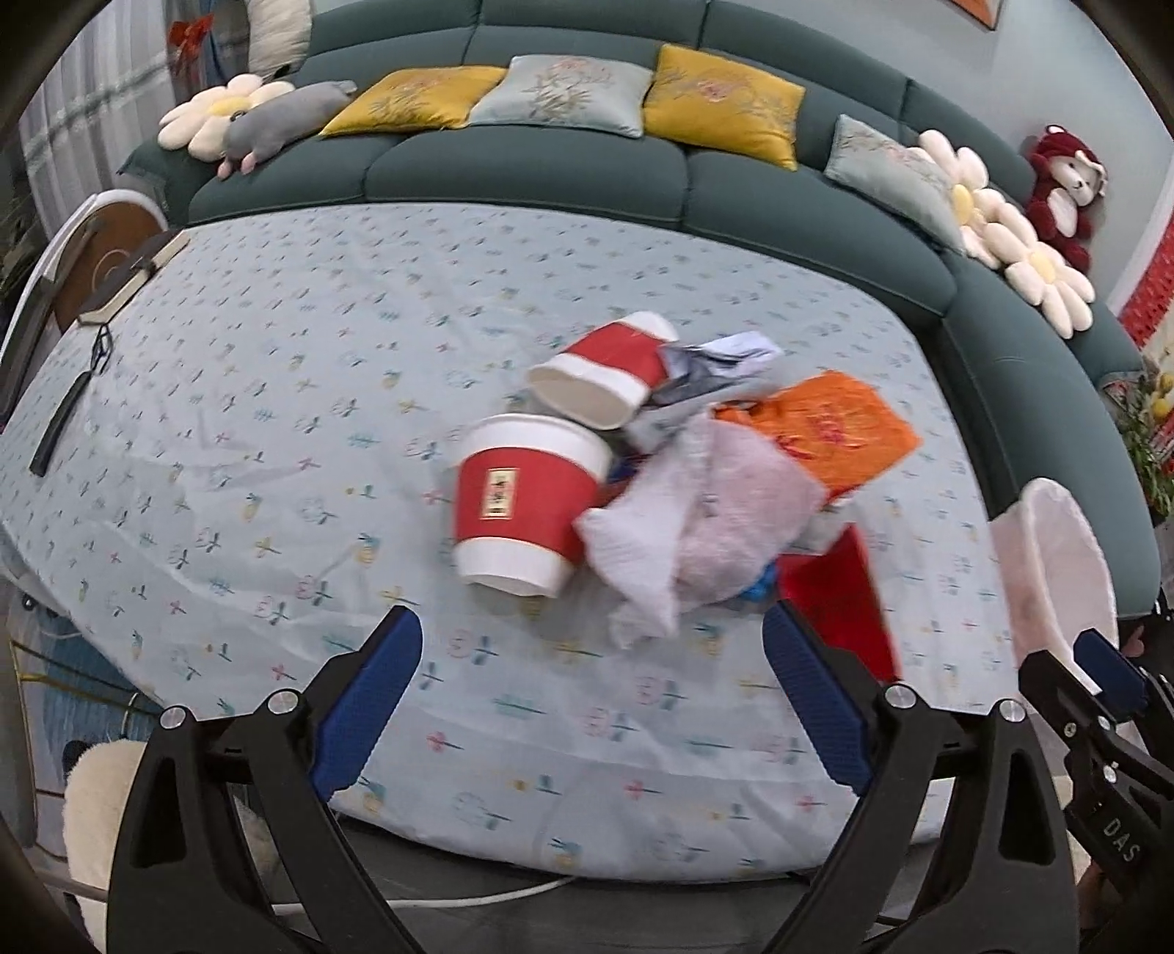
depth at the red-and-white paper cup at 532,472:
222mm
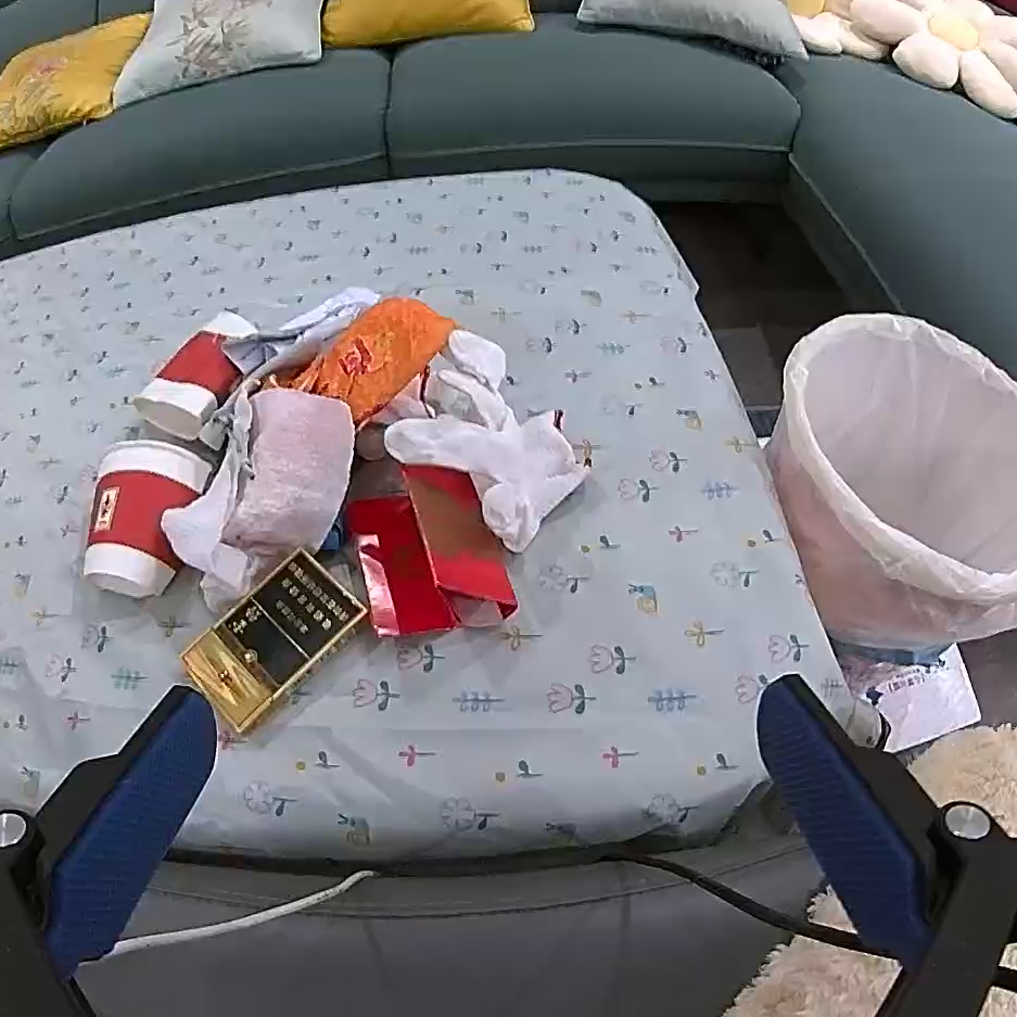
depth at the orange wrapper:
361mm
